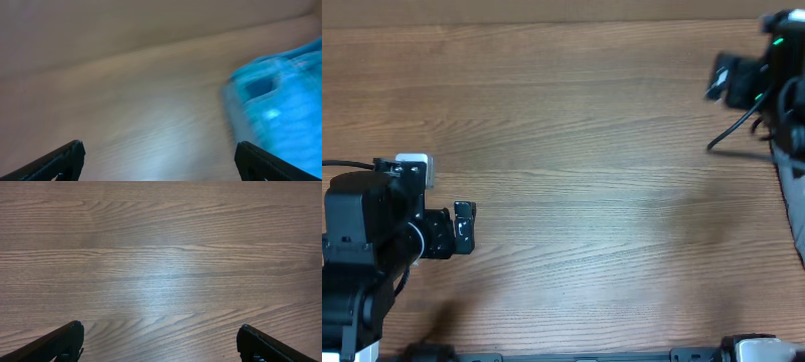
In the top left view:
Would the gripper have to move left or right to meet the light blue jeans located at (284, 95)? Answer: right
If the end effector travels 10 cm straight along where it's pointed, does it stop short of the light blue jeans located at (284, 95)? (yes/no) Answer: yes
